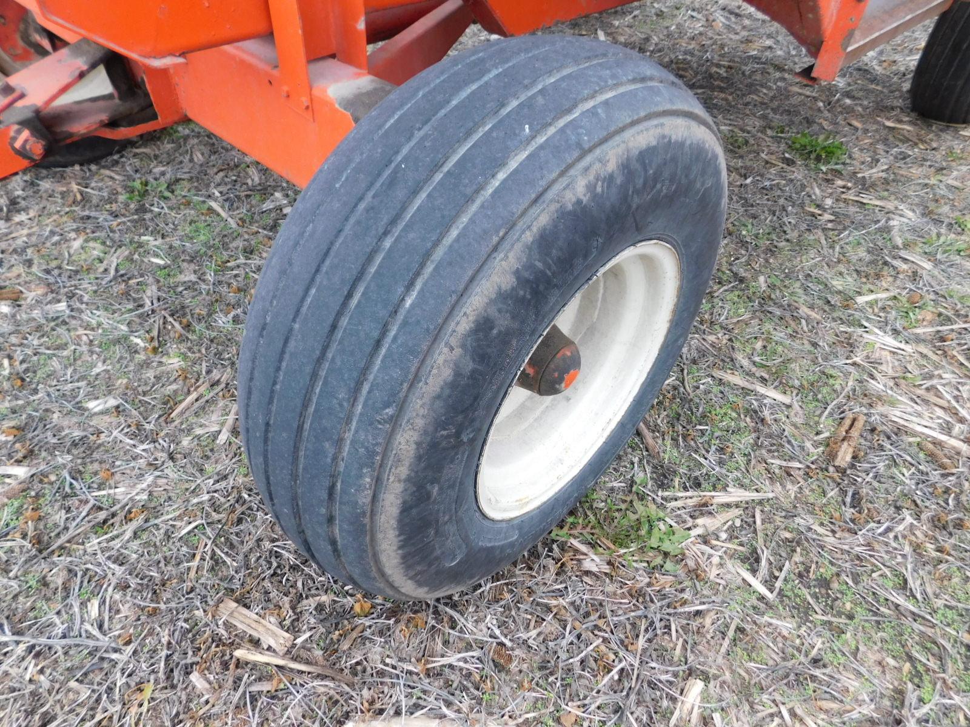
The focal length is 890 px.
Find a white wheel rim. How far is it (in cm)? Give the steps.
Location: (596, 392)
Endpoints: (492, 518), (670, 248)
Span in the image = √((670 − 492)² + (518 − 248)²) = 323 px
Actual span ≈ 46.7 cm
Depth = focal length × actual span ÷ span in the image = 890 × 46.7 ÷ 323 = 128.7 cm
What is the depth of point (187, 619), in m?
1.19
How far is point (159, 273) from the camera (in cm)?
171.8
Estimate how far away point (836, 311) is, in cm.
171.7
